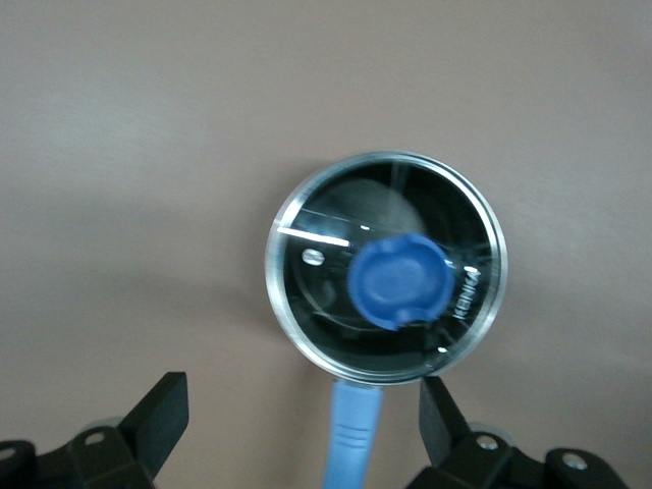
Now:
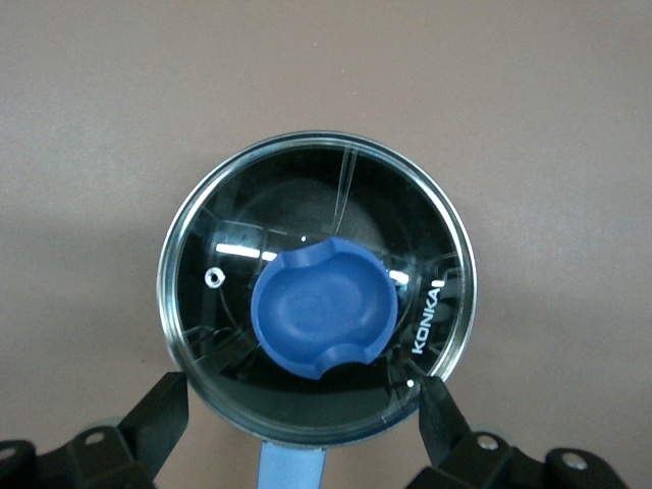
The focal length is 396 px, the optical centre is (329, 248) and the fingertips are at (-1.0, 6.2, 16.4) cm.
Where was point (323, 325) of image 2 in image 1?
[397, 294]
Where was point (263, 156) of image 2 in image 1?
[348, 167]
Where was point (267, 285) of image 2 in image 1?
[362, 265]
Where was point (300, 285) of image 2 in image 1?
[384, 265]
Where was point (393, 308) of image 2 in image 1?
[449, 284]
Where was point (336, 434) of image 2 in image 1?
[392, 376]
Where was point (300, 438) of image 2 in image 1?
[365, 377]
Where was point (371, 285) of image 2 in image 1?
[434, 268]
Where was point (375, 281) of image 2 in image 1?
[437, 265]
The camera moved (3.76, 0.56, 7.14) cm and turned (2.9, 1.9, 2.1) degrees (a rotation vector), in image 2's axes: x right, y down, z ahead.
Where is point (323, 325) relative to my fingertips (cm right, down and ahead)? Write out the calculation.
Match in image 1: (397, 294)
Lens distortion: small
Corrected for the turn = (397, 294) rotated by (-2.9, -1.9, -2.1) degrees = (386, 312)
Shift in x = 386 − 323 = 63 px
Pixels from centre = 386 − 329 = 57 px
Depth = (focal length × move right − pixels from centre × move ahead) ÷ shift = (396 × 3.76 − 57 × 7.14) ÷ 63 = (1488.96 − 406.98) ÷ 63 = 1081.98 ÷ 63 = 17.2 cm
Right of the camera = (x − centre x) × depth ÷ focal length = (323 − 329) × 17.2 ÷ 396 = -0.3 cm
Down from the camera = (y − centre y) × depth ÷ focal length = (325 − 248) × 17.2 ÷ 396 = 3.3 cm
Offset = (right, down, depth) − fingertips = (-0.3, 3.3, 17.2) − (-1.0, 6.2, 16.4) = (0.7, -2.9, 0.8) cm
Is that point where the fingertips would close? no
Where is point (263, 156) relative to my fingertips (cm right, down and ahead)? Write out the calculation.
Match in image 1: (348, 167)
Lens distortion: small
Corrected for the turn = (348, 167) rotated by (-2.9, -1.9, -2.1) degrees = (332, 187)
Shift in x = 332 − 263 = 69 px
Pixels from centre = 332 − 329 = 3 px
Depth = (focal length × move right − pixels from centre × move ahead) ÷ shift = (396 × 3.76 − 3 × 7.14) ÷ 69 = (1488.96 − 21.42) ÷ 69 = 1467.54 ÷ 69 = 21.3 cm
Right of the camera = (x − centre x) × depth ÷ focal length = (263 − 329) × 21.3 ÷ 396 = -3.5 cm
Down from the camera = (y − centre y) × depth ÷ focal length = (156 − 248) × 21.3 ÷ 396 = -4.9 cm
Offset = (right, down, depth) − fingertips = (-3.5, -4.9, 21.3) − (-1.0, 6.2, 16.4) = (-2.5, -11.1, 4.9) cm
Is that point where the fingertips would close? no
